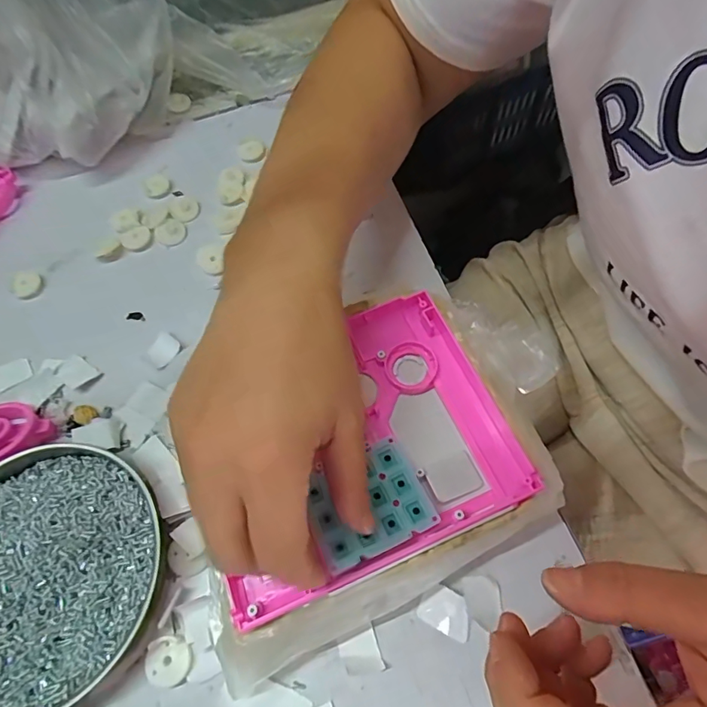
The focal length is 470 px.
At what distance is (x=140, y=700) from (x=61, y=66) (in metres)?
0.448

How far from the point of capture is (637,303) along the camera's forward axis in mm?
243

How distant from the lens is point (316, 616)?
8.87 inches

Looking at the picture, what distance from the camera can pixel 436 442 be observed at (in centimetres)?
26.7

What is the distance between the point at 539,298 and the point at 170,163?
1.151 feet

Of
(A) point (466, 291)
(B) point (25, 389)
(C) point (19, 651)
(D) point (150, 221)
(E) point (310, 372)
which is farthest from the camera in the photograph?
(A) point (466, 291)

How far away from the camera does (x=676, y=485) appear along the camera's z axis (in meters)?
0.338

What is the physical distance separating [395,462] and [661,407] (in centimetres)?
20.7

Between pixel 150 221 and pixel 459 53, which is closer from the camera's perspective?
pixel 459 53

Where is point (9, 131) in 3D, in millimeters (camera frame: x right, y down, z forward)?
(-289, -186, 394)

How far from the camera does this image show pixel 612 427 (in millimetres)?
348

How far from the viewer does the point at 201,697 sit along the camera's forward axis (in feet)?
0.796

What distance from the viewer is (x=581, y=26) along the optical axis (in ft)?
0.686

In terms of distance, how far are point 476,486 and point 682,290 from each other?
0.135 metres

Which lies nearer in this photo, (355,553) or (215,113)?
(355,553)

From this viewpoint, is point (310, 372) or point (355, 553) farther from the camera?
point (355, 553)

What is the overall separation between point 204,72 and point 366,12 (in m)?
0.227

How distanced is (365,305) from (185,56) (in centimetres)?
32.6

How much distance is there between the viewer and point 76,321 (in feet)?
1.159

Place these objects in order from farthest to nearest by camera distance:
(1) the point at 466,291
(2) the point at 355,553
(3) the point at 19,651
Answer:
(1) the point at 466,291
(3) the point at 19,651
(2) the point at 355,553

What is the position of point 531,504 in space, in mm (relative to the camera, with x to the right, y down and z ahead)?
(90, 76, 237)

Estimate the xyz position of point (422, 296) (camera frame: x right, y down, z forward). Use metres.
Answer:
(0.043, -0.035, 0.289)

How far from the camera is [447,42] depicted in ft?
0.857
